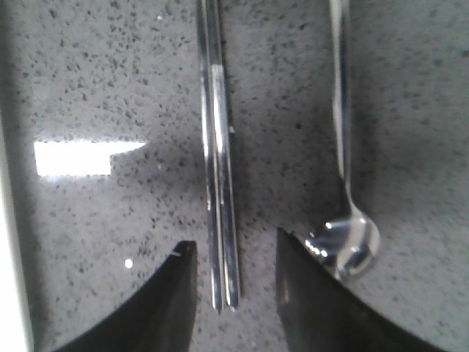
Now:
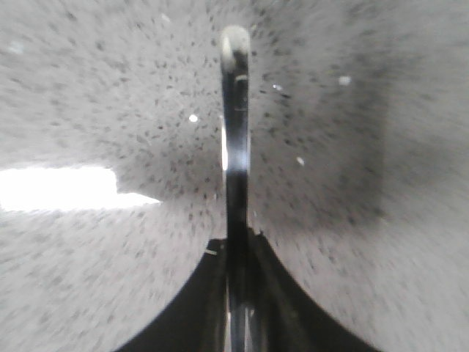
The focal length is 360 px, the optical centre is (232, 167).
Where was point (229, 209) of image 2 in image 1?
moved
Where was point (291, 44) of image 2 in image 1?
out of view
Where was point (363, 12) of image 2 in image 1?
out of view
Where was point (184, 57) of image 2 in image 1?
out of view
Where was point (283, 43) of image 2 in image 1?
out of view
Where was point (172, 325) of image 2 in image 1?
on the gripper
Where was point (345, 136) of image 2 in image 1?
out of view
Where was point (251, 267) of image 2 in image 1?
on the gripper
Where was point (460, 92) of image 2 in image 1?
out of view
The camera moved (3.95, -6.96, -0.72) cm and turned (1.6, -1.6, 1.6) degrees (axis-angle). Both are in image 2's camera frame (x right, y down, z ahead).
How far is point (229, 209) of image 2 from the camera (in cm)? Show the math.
In image 1: it moved, so can't triangulate
Estimated depth ≈ 10.8 cm
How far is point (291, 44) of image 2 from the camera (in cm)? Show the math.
In image 1: out of view, so can't triangulate
Estimated depth ≈ 14.5 cm
